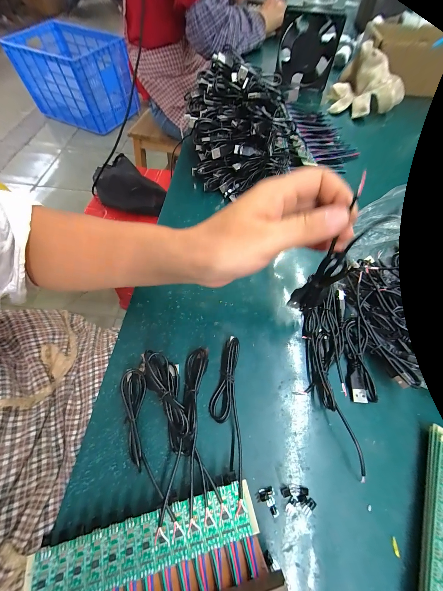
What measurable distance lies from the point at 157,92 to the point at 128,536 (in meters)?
1.037

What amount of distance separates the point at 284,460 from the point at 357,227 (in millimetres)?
284

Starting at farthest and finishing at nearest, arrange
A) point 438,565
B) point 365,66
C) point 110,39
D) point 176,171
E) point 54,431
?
point 110,39, point 365,66, point 176,171, point 54,431, point 438,565

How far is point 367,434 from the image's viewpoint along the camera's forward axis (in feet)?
0.725

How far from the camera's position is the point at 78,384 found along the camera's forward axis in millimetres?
316

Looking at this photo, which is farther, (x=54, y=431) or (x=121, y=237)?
(x=54, y=431)

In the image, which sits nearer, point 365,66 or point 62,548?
point 62,548

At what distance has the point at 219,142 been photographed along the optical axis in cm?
34.2

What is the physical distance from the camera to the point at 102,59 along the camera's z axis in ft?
5.448

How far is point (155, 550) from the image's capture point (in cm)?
16.9

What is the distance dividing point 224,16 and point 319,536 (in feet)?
3.080

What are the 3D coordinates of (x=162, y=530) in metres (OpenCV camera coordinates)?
(-0.044, 0.176, 0.174)

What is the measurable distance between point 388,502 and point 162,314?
27.3cm

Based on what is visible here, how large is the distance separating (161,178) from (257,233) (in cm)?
71.6

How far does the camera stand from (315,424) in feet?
0.735

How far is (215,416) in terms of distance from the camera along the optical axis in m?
0.220

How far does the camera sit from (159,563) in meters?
0.166

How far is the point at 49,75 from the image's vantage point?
5.163ft

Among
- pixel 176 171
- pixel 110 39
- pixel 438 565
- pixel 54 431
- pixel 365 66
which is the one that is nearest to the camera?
pixel 438 565

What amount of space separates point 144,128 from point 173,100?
0.200m

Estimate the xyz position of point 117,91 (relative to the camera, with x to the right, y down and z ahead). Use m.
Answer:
(-0.744, -1.458, 1.668)

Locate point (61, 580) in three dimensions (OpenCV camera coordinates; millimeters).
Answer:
(-112, 199, 162)
